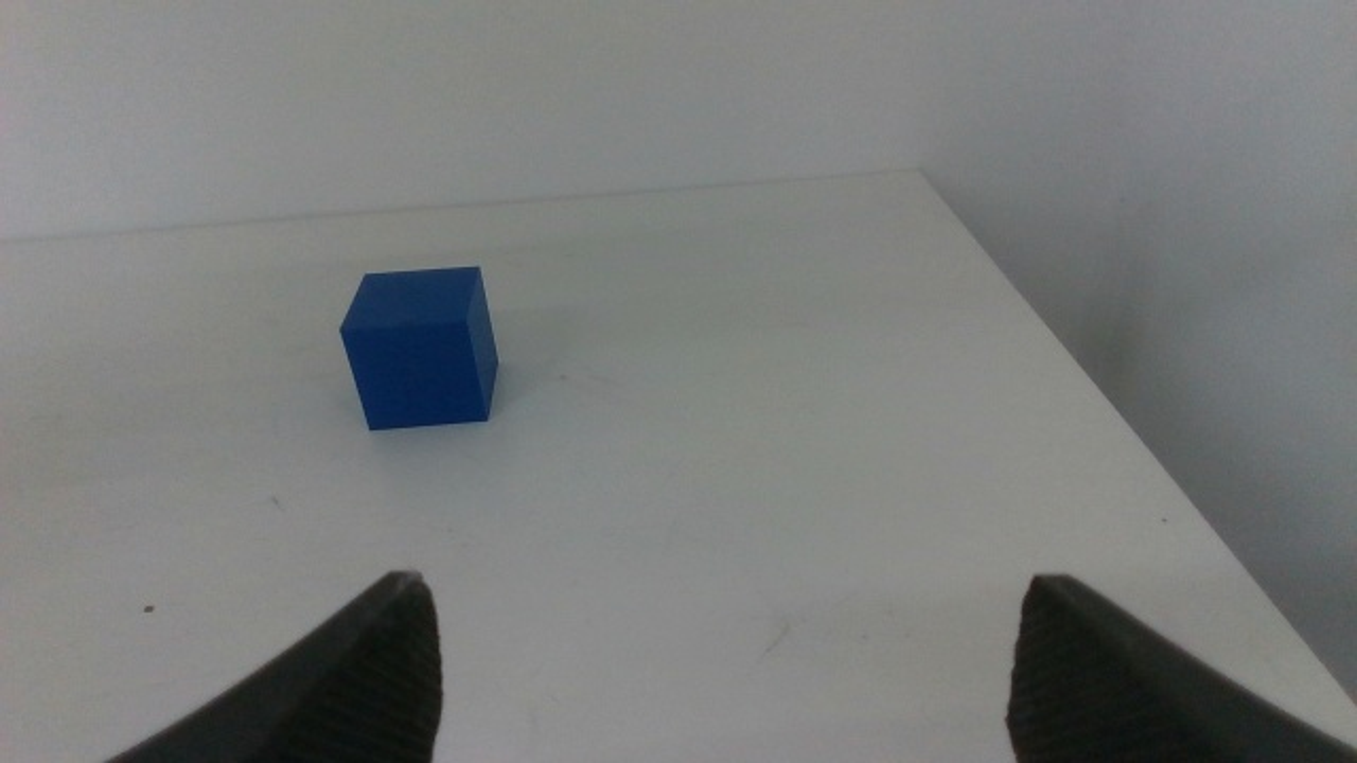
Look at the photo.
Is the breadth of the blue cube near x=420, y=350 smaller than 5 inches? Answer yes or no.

yes

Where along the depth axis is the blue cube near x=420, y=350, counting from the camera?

about 0.393 metres

